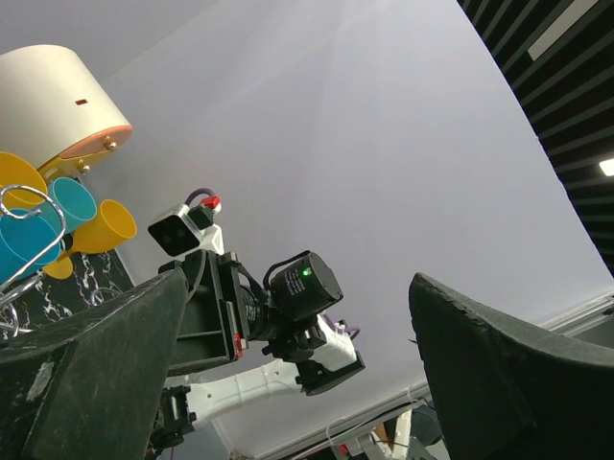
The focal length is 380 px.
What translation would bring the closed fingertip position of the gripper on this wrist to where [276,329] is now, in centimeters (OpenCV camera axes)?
(-2.4, 8.7, 26.4)

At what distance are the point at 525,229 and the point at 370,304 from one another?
1.174 ft

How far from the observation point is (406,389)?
2.706 feet

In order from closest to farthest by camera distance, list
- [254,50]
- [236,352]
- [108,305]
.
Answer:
[108,305] < [236,352] < [254,50]

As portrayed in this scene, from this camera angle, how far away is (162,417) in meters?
0.594

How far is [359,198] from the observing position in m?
0.832

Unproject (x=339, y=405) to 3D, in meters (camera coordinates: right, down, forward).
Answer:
(0.091, 0.404, 0.872)

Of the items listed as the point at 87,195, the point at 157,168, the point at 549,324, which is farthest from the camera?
the point at 157,168

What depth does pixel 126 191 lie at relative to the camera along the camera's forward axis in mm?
954

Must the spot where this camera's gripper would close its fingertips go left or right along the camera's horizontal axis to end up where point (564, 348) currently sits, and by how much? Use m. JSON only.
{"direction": "right", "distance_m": 0.056}

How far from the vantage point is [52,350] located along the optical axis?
75 millimetres

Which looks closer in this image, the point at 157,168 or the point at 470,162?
the point at 470,162

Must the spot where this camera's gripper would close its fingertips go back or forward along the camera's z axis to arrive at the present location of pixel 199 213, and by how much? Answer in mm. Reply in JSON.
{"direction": "forward", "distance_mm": 213}

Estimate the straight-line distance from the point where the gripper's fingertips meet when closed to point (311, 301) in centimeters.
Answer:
23.9

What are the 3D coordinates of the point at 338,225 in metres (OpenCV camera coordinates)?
(0.086, -0.016, 0.846)

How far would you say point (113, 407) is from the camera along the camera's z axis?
0.094 m

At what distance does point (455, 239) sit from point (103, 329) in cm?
80.4

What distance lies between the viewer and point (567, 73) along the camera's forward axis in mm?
2327

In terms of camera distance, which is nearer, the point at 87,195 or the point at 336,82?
the point at 87,195

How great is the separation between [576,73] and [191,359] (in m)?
2.880

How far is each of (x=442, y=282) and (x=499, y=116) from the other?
0.363 meters

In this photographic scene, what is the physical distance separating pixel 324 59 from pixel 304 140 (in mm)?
184

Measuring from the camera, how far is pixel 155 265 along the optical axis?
94.3cm

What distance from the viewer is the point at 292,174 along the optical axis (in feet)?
2.820

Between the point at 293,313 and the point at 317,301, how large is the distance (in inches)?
1.22

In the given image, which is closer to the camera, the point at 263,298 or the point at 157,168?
the point at 263,298

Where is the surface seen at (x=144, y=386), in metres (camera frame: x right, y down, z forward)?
(-0.047, 0.046, 0.112)
